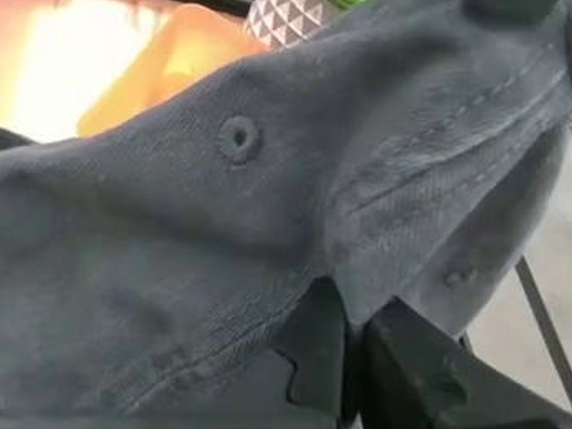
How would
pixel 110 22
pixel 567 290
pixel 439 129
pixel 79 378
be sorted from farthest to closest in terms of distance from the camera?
pixel 567 290 > pixel 110 22 > pixel 79 378 > pixel 439 129

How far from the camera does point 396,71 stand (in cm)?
9.8

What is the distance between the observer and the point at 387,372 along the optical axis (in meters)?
0.07

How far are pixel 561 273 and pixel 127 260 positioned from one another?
85.11 inches

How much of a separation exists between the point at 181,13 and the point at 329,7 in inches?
4.88

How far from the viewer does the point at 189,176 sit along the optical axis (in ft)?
0.37

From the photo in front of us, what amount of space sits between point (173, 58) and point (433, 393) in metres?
0.46

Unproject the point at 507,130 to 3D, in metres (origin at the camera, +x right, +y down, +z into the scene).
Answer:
(0.039, -0.015, 0.095)

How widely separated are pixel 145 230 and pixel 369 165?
0.183 feet

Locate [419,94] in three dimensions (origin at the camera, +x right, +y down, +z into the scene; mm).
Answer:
(24, -21, 96)

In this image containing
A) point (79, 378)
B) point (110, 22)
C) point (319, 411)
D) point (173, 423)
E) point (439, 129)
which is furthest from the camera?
point (110, 22)

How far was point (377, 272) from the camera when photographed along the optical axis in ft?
0.31

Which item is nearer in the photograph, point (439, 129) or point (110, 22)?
point (439, 129)

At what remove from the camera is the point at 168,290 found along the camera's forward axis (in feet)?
0.40

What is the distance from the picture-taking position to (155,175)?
0.380 feet

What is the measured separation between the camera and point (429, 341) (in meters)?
0.08

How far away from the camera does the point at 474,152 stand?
3.72 inches

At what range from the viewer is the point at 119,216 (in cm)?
12.3

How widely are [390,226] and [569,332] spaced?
203.4 cm

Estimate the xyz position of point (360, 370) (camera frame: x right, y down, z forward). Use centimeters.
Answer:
(1.2, 2.6, 8.9)

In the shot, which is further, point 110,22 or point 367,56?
point 110,22

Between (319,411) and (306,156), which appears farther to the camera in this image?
(306,156)

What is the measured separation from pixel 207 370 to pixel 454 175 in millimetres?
67
